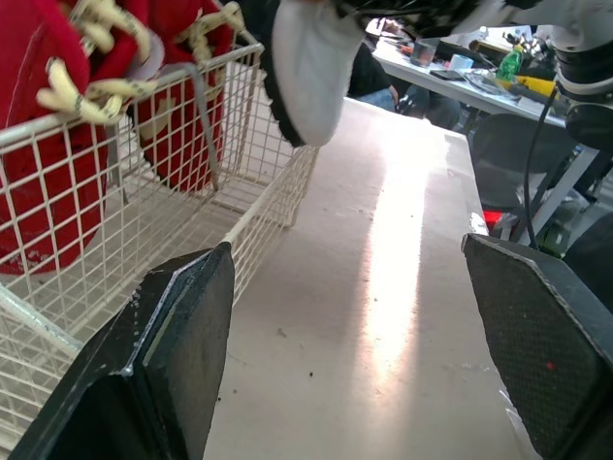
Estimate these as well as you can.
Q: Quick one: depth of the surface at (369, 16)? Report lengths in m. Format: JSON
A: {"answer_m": 0.191}
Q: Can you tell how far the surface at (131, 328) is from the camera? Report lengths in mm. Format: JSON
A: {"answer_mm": 61}
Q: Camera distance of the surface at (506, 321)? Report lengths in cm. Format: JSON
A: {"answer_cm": 7.9}
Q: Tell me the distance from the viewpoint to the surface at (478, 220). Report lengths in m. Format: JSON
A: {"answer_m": 0.467}
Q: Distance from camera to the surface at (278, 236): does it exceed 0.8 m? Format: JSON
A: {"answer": false}
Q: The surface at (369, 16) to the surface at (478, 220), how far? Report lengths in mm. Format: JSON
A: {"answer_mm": 343}
